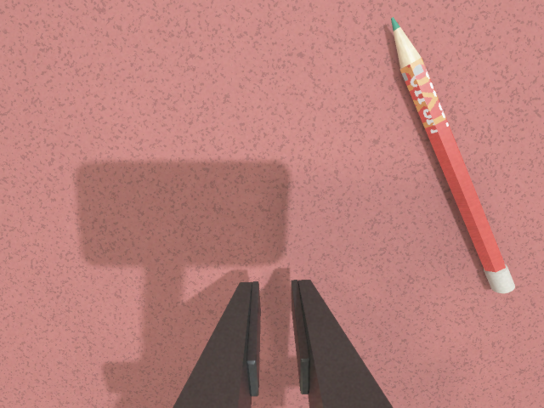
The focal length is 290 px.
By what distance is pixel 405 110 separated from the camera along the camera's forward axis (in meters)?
0.106

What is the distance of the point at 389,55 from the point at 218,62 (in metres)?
0.059

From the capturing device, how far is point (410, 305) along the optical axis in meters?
0.124

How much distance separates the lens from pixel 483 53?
0.101 metres

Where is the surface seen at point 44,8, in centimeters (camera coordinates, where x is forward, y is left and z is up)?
(9.9, 7.7, 6.6)

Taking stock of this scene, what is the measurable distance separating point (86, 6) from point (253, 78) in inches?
2.38

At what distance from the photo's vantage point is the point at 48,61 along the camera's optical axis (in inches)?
4.06

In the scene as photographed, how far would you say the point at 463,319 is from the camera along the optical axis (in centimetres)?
12.6

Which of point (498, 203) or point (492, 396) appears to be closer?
point (498, 203)

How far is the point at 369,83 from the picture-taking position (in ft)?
0.341

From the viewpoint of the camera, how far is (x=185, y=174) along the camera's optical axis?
11.2 centimetres

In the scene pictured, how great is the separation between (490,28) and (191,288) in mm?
145

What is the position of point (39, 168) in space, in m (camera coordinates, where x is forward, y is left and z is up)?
(0.112, 0.088, 0.013)

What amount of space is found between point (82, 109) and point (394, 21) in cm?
11.2

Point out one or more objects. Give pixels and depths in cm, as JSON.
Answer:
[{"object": "pencil", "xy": [451, 161], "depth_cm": 10.3}]

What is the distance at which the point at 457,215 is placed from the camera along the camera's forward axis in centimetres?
11.5

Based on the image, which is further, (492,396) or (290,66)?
(492,396)

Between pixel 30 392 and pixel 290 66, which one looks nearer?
pixel 290 66
